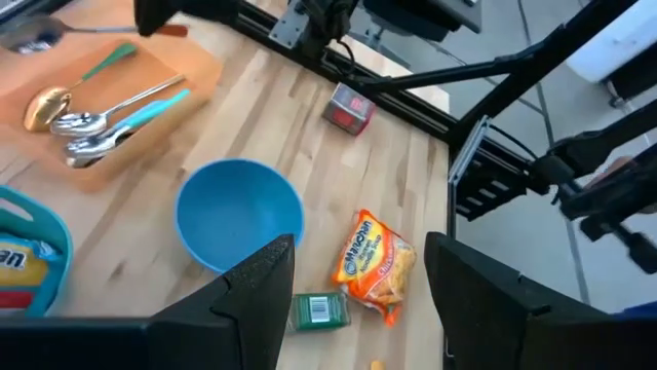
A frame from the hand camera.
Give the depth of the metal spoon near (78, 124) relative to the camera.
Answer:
40.6 centimeters
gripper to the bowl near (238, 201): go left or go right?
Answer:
left
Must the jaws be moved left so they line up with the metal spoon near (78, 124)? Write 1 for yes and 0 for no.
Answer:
1
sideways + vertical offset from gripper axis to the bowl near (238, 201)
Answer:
13.7 centimeters to the left / 11.7 centimeters down
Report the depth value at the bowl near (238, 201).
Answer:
45.3 centimeters
